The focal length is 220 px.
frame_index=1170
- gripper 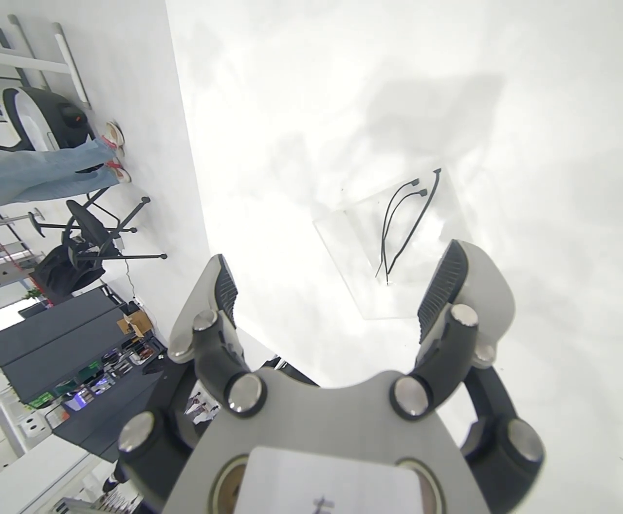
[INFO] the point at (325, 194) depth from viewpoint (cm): 19.7
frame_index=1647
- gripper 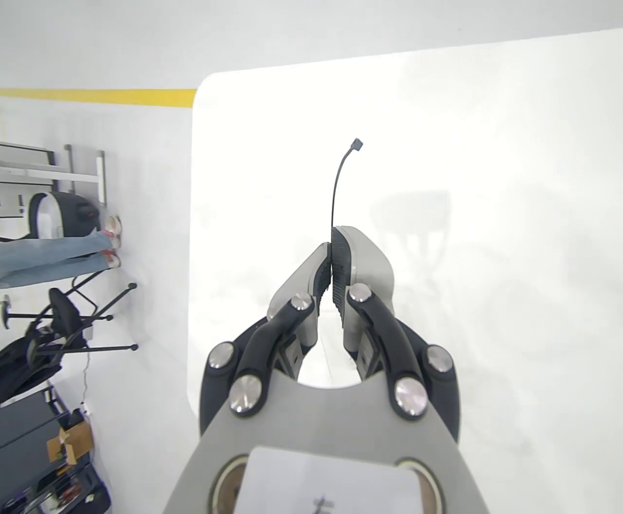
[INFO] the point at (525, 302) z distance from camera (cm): 17.4
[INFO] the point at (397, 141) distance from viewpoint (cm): 20.4
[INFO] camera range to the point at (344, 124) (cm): 22.4
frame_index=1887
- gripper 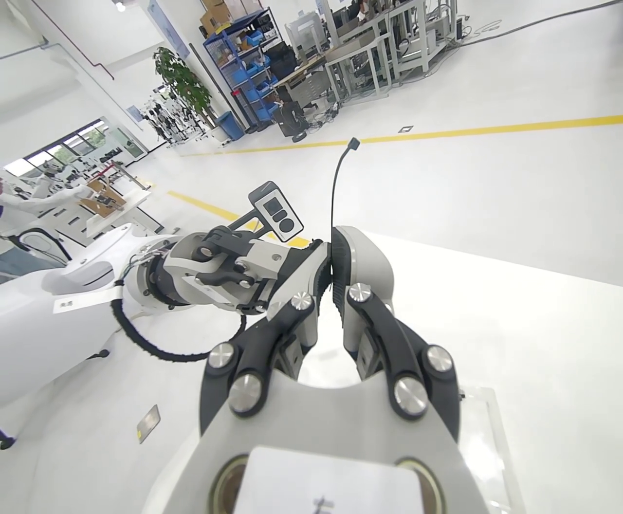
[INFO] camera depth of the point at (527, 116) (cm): 166.1
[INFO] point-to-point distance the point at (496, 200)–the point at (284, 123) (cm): 336.2
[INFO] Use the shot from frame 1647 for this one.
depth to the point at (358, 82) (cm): 21.3
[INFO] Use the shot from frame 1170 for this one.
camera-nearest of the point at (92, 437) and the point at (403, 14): point at (403, 14)
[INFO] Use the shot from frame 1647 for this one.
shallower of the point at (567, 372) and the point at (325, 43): point at (567, 372)
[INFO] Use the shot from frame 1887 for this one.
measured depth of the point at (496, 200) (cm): 130.9
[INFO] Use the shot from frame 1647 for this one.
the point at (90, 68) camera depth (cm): 179.7
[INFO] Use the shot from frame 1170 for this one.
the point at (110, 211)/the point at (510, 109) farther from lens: point at (110, 211)
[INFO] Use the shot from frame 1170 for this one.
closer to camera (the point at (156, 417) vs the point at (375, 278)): point at (156, 417)
